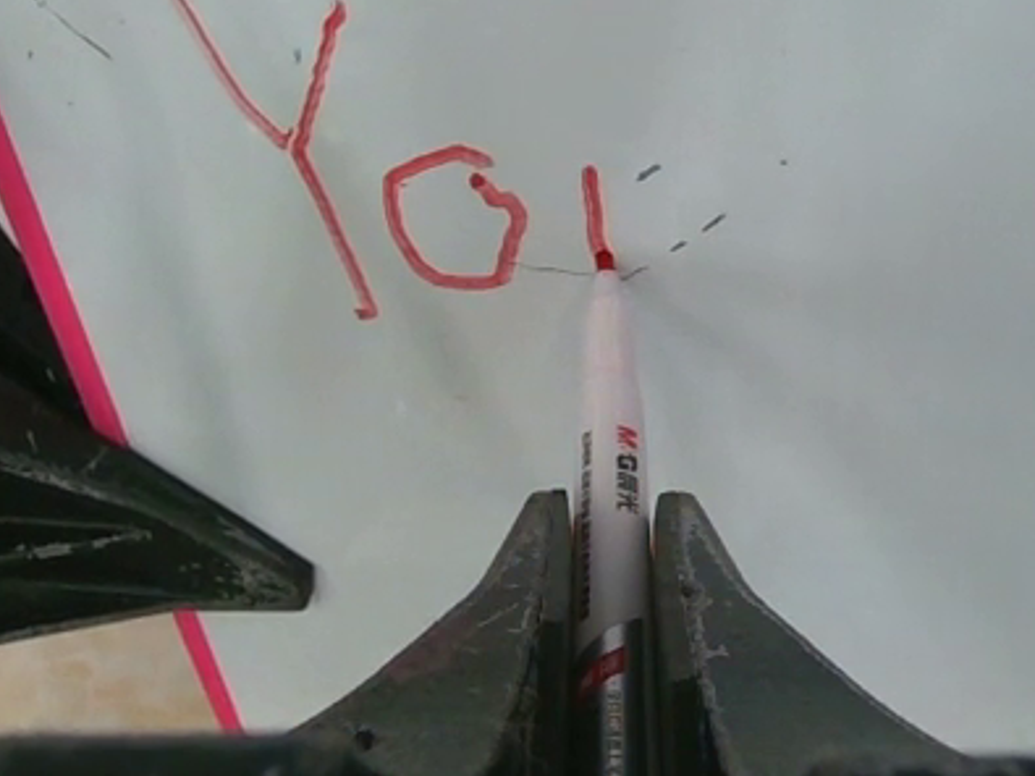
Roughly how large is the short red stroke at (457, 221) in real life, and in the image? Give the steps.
Physical size ≈ 2.5 cm
Edge pixels: (424, 155), (490, 286)
Size in pixels = √((490 − 424)² + (286 − 155)²) = 147 px
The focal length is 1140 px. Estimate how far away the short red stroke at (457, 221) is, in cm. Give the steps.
Distance = focal length × physical size ÷ size in pixels = 1140 × 2.5 ÷ 147 = 19.4 cm
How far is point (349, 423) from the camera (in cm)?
21.7
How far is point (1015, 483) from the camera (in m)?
0.207
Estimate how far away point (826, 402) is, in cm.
20.1
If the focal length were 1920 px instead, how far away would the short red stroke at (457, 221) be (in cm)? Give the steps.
Distance = focal length × physical size ÷ size in pixels = 1920 × 2.5 ÷ 147 = 32.7 cm
